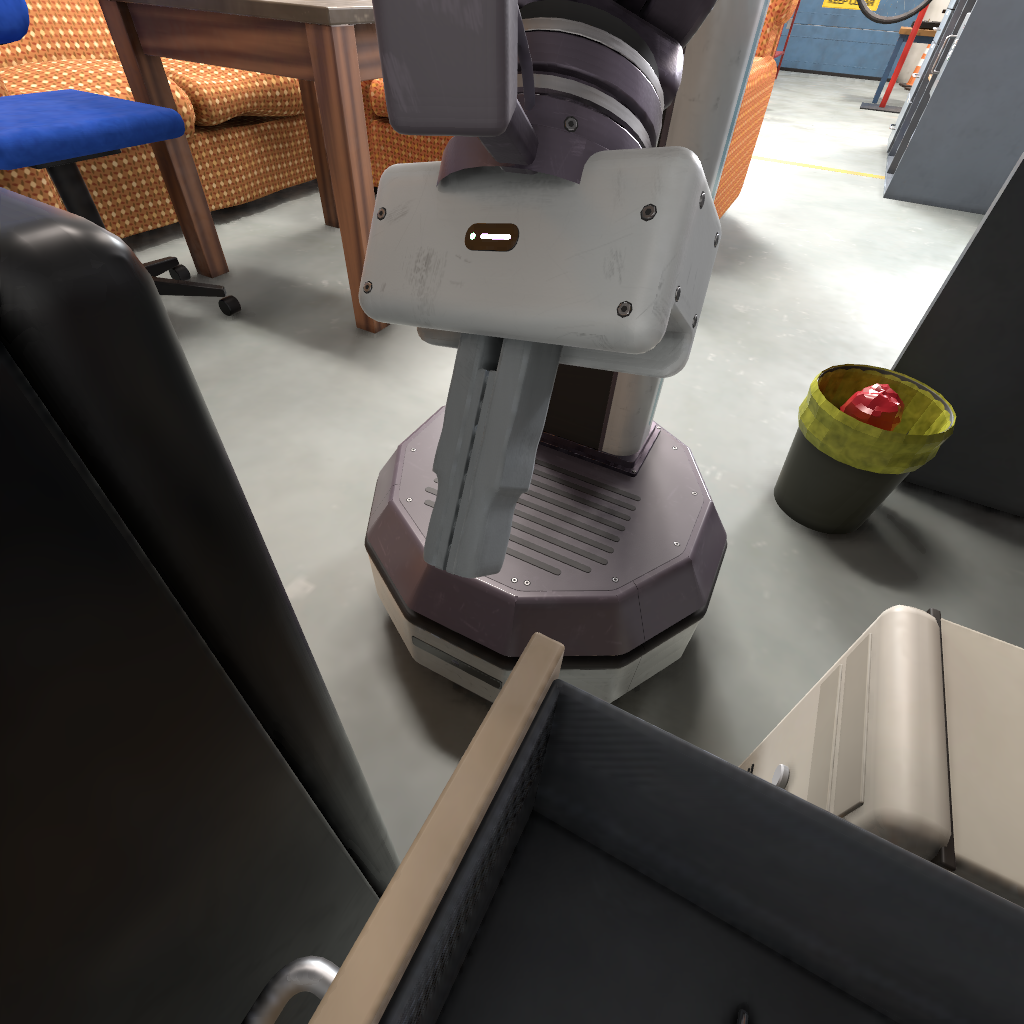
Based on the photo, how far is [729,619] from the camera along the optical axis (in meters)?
0.92

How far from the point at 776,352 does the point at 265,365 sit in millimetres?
1457

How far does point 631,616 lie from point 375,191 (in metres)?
2.58

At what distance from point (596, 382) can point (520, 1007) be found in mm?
637

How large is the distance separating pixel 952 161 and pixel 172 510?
3807 mm

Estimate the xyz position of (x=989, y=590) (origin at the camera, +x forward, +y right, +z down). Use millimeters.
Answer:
(994, 883, 145)

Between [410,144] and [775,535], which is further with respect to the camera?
[410,144]

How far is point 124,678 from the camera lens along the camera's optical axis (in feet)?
0.43

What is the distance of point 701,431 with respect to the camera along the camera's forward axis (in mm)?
1305

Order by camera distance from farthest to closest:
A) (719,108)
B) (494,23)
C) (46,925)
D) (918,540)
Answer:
1. (918,540)
2. (719,108)
3. (46,925)
4. (494,23)

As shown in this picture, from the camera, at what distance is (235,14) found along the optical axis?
46.33 inches

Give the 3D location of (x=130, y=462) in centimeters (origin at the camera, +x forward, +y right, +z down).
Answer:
(11.2, -7.9, -1.0)

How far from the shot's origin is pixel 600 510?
2.419ft

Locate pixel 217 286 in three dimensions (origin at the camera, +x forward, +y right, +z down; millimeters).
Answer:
(1562, -856, -655)

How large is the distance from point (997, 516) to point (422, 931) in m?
1.45

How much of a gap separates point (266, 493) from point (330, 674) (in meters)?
0.45

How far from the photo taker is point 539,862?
30.3cm

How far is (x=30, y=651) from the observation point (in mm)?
108

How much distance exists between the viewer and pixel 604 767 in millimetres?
238

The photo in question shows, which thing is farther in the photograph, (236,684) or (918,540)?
(918,540)

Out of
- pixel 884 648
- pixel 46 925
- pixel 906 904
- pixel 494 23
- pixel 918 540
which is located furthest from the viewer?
pixel 918 540

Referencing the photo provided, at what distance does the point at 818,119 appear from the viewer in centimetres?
449.2

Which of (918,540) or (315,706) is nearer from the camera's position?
(315,706)
